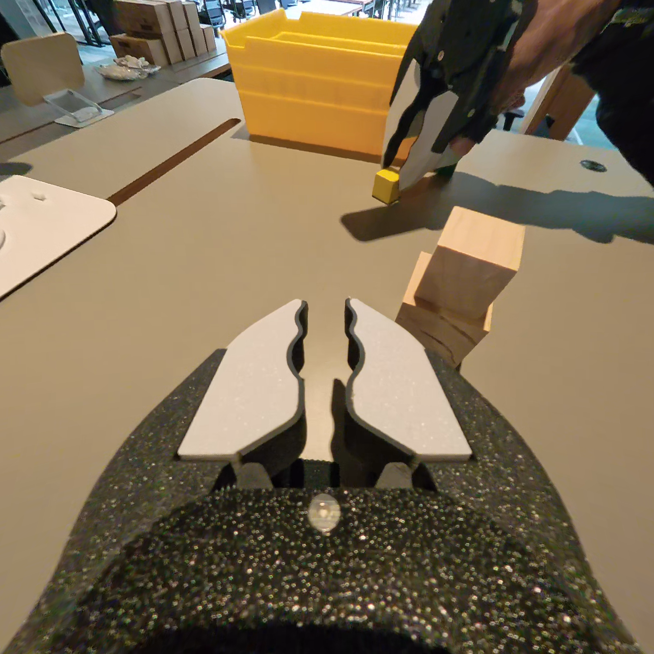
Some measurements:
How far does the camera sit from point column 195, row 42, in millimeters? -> 2034 millimeters
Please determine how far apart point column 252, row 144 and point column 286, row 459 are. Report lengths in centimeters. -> 43.2 centimeters
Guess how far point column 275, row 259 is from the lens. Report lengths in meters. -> 0.250 meters
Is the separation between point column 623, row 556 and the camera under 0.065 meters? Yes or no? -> no
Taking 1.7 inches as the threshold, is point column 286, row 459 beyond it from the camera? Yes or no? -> yes
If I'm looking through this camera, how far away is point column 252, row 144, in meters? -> 0.381 meters
